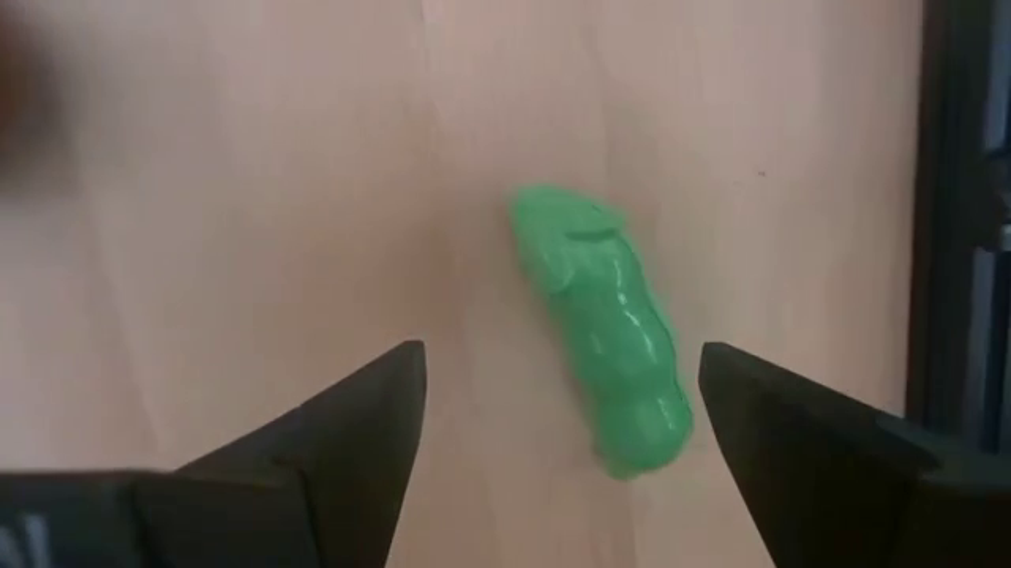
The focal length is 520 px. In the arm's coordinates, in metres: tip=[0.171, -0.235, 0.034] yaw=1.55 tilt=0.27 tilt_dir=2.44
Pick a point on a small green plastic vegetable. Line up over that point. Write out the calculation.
Small green plastic vegetable: pixel (577, 251)
Going straight down, the gripper lands at: (517, 325)
Offset right in the image ≈ 0.011 m
Offset up in the image ≈ 0.023 m
Image right, in the arm's axes = (cos(yaw), sin(yaw)) = (cos(1.55), sin(1.55)) = (0.021, 1.000)
Image up, in the arm's axes = (-sin(yaw), cos(yaw)) = (-1.000, 0.021)
Move = offset right · image right + offset up · image up = 0.011 · (0.021, 1.000) + 0.023 · (-1.000, 0.021) = (-0.023, 0.011) m
New position = tip + move = (0.171, -0.235) + (-0.023, 0.011) = (0.148, -0.224) m
Length of the move = √((-0.023)² + 0.011²) = 0.025 m
Already lined up (within 0.02 m)? 0.025 ≥ 0.02, so no
